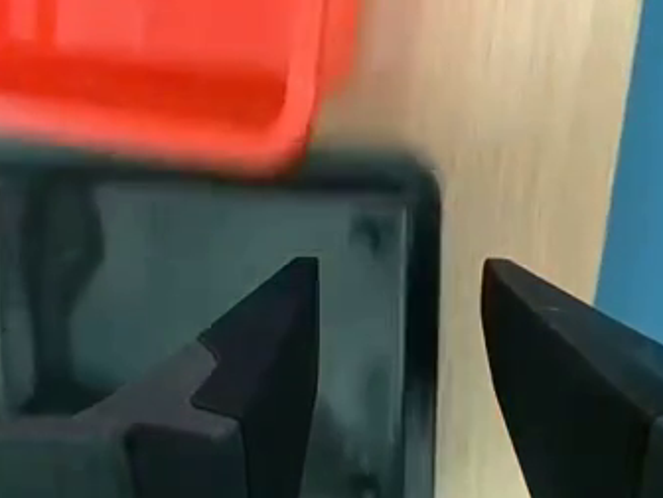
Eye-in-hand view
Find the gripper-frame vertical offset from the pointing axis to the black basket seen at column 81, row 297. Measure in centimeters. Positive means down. 3.3
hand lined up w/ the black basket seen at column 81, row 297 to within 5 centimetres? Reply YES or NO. NO.
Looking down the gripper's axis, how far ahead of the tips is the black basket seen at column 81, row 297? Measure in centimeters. 5.7
